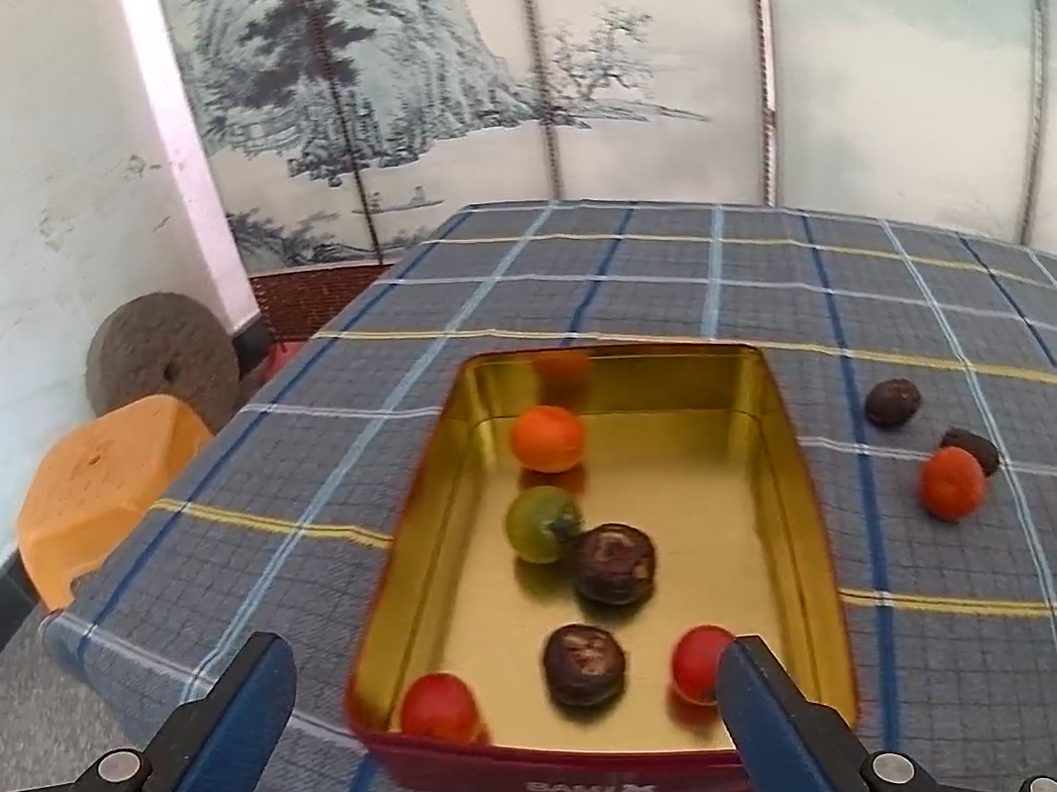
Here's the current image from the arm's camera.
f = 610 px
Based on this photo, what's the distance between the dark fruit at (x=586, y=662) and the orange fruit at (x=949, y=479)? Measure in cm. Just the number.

21.0

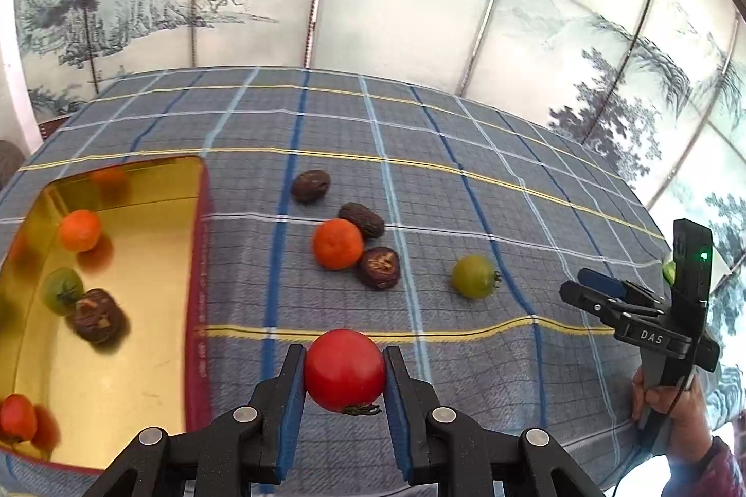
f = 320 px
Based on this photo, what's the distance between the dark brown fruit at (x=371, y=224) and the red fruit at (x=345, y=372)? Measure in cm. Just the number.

16.3

